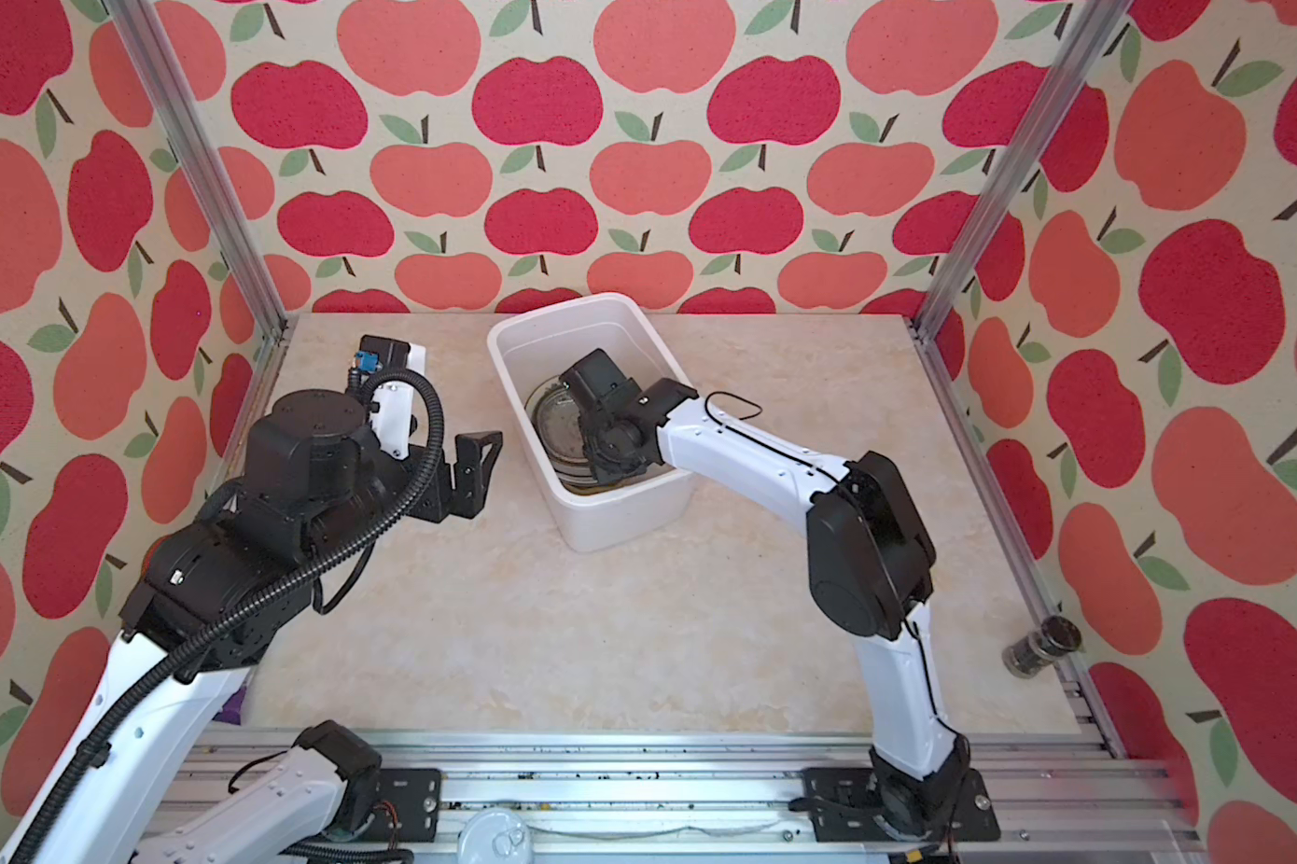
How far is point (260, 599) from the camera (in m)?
0.400
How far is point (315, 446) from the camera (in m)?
0.420
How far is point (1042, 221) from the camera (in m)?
0.979
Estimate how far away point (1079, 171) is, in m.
0.903
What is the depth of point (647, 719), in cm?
81.9
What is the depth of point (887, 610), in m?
0.543
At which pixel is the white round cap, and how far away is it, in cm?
(495, 844), 68.2 cm
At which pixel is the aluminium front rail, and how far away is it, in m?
(684, 819), 0.751 m
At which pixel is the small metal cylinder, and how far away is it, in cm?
(1026, 655), 82.7 cm
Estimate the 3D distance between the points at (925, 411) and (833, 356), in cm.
16.9
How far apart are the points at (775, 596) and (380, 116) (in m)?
0.872
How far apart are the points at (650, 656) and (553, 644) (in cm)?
12.4
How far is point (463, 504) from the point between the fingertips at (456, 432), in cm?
9.9
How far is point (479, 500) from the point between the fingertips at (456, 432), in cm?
10.3
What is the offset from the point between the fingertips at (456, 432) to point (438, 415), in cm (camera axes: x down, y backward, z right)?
-2.4, 19.4, 1.9
